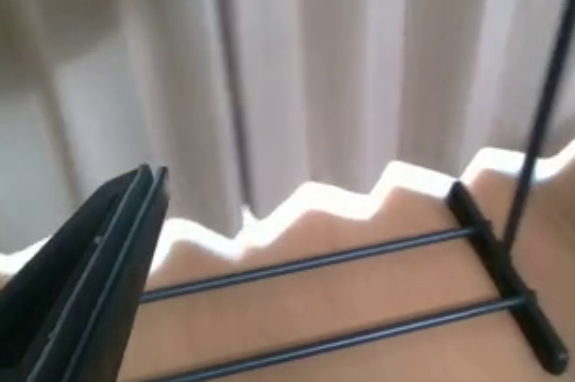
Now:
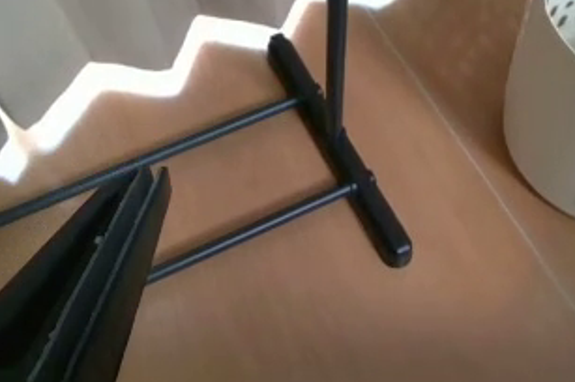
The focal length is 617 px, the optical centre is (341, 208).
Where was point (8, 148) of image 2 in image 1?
[241, 235]
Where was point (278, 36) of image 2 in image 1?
[458, 183]
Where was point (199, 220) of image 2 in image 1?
[382, 310]
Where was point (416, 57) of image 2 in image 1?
[570, 216]
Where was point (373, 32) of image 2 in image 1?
[533, 194]
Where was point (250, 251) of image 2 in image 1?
[423, 341]
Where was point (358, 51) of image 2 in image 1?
hidden
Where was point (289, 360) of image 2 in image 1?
out of view
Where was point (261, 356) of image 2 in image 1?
out of view
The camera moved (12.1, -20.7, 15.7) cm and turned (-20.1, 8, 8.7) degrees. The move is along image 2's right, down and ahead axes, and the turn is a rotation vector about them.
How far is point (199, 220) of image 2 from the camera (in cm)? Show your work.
Match in image 1: (382, 310)
Lens distortion: small
Corrected for the turn = (382, 310) rotated by (20.1, -8, -8.7) degrees = (294, 91)
Parallax in y = 91 - 220 = -129 px
Pixels from centre = 91 - 208 = -117 px
Depth = (focal length * move down - pixels from centre * move ahead) / parallax = (617 * (-20.7) - (-117) * 15.7) / (-129) = (-12771.9 - (-1836.9)) / (-129) = -10935 / (-129) = 84.8 cm
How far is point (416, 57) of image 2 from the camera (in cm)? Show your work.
Match in image 1: (570, 216)
Lens distortion: small
Corrected for the turn = (570, 216) rotated by (20.1, -8, -8.7) degrees = (469, -34)
Parallax in y = -34 - 57 = -91 px
Pixels from centre = -34 - 208 = -242 px
Depth = (focal length * move down - pixels from centre * move ahead) / parallax = (617 * (-20.7) - (-242) * 15.7) / (-91) = (-12771.9 - (-3799.4)) / (-91) = -8972.5 / (-91) = 98.6 cm
